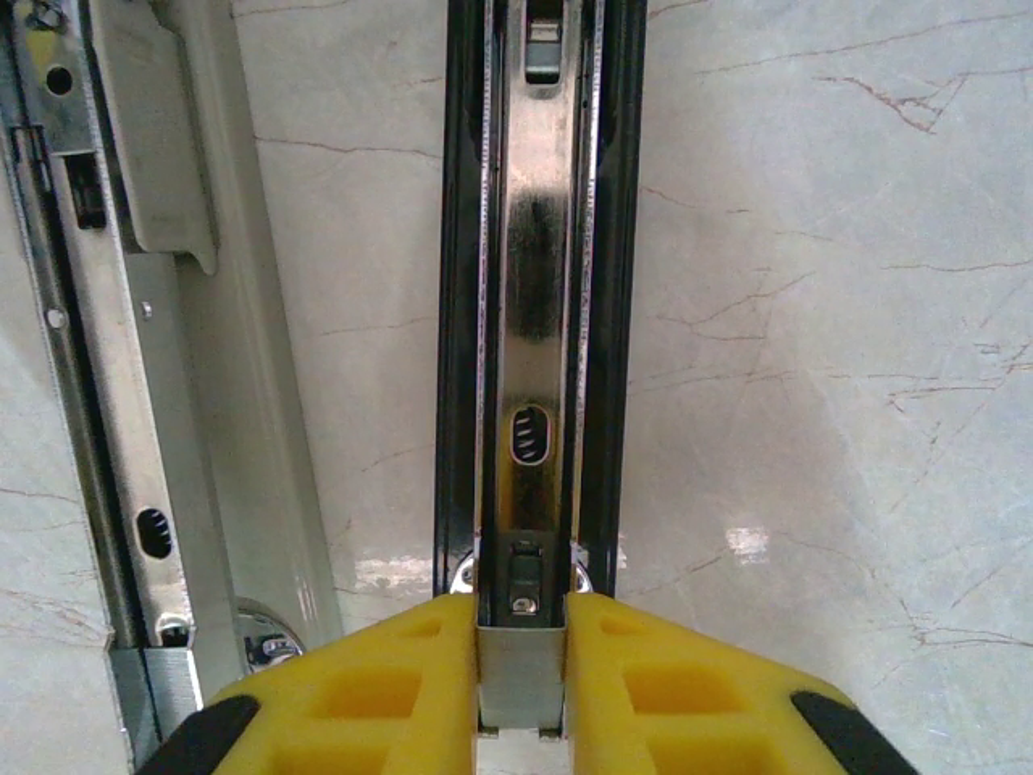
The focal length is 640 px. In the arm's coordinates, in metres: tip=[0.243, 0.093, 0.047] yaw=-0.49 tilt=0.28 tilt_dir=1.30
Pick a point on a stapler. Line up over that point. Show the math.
Stapler: at (543, 242)
Where the gripper would land: (519, 629)
Error right in the picture ≈ 0.003 m
Error up in the picture ≈ 0.055 m
Picture right, in the arm's axes = (cos(yaw), sin(yaw)) = (cos(-0.49), sin(-0.49)) = (0.882, -0.471)
Picture up, in the arm's axes = (-sin(yaw), cos(yaw)) = (0.471, 0.882)
Move = error right × picture right + error up × picture up = 0.003 × (0.882, -0.471) + 0.055 × (0.471, 0.882) = (0.029, 0.047) m
Target = tip + move = (0.243, 0.093) + (0.029, 0.047) = (0.272, 0.140) m
Length of the move = √(0.029² + 0.047²) = 0.055 m
Lined up before moving (within 0.02 m)? 0.055 ≥ 0.02, so no
